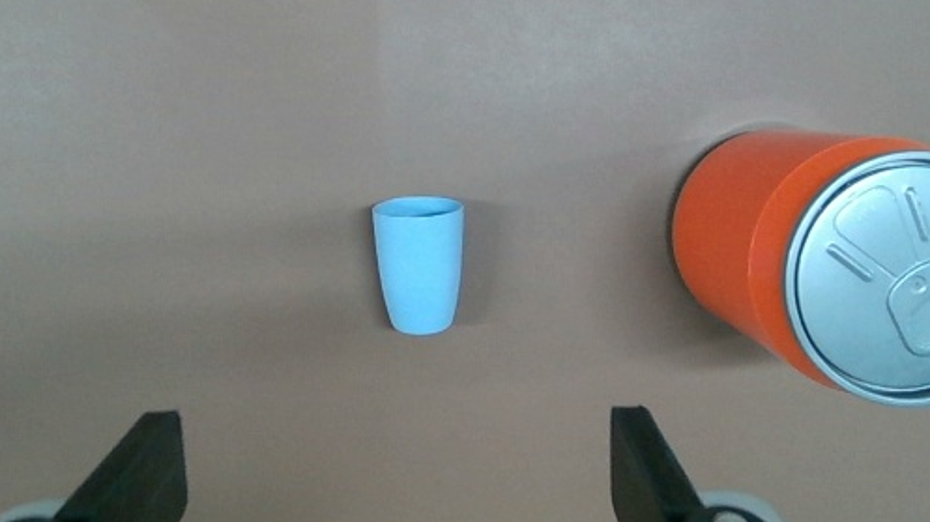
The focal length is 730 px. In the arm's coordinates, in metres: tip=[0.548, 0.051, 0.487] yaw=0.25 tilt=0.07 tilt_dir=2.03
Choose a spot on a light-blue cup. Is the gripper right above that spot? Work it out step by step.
Light-blue cup: at (418, 229)
Where the gripper would land: (437, 195)
Offset right in the picture ≈ -0.015 m
Offset up in the picture ≈ -0.022 m
Picture right, in the arm's axes = (cos(yaw), sin(yaw)) = (cos(0.25), sin(0.25)) = (0.969, 0.247)
Picture up, in the arm's axes = (-sin(yaw), cos(yaw)) = (-0.247, 0.969)
Move = offset right * picture right + offset up * picture up = -0.015 * (0.969, 0.247) + (-0.022) * (-0.247, 0.969) = (-0.009, -0.025) m
New position = tip + move = (0.548, 0.051) + (-0.009, -0.025) = (0.539, 0.026) m
Length of the move = sqrt((-0.009)^2 + (-0.025)^2) = 0.027 m
Lined up (within 0.02 m)? 0.027 >= 0.02, so no
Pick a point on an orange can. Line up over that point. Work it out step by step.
Orange can: at (872, 257)
Where the gripper would land: (437, 195)
Offset right in the picture ≈ 0.283 m
Offset up in the picture ≈ -0.023 m
Picture right, in the arm's axes = (cos(yaw), sin(yaw)) = (cos(0.25), sin(0.25)) = (0.969, 0.247)
Picture up, in the arm's axes = (-sin(yaw), cos(yaw)) = (-0.247, 0.969)
Move = offset right * picture right + offset up * picture up = 0.283 * (0.969, 0.247) + (-0.023) * (-0.247, 0.969) = (0.280, 0.048) m
New position = tip + move = (0.548, 0.051) + (0.280, 0.048) = (0.828, 0.099) m
Length of the move = sqrt(0.280^2 + 0.048^2) = 0.284 m
Lined up already (within 0.02 m)? 0.284 >= 0.02, so no
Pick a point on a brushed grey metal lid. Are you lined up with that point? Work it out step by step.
Brushed grey metal lid: at (914, 251)
Where the gripper would land: (437, 195)
Offset right in the picture ≈ 0.310 m
Offset up in the picture ≈ -0.019 m
Picture right, in the arm's axes = (cos(yaw), sin(yaw)) = (cos(0.25), sin(0.25)) = (0.969, 0.247)
Picture up, in the arm's axes = (-sin(yaw), cos(yaw)) = (-0.247, 0.969)
Move = offset right * picture right + offset up * picture up = 0.310 * (0.969, 0.247) + (-0.019) * (-0.247, 0.969) = (0.305, 0.058) m
New position = tip + move = (0.548, 0.051) + (0.305, 0.058) = (0.853, 0.109) m
Length of the move = sqrt(0.305^2 + 0.058^2) = 0.310 m
Lined up (within 0.02 m)? 0.310 >= 0.02, so no
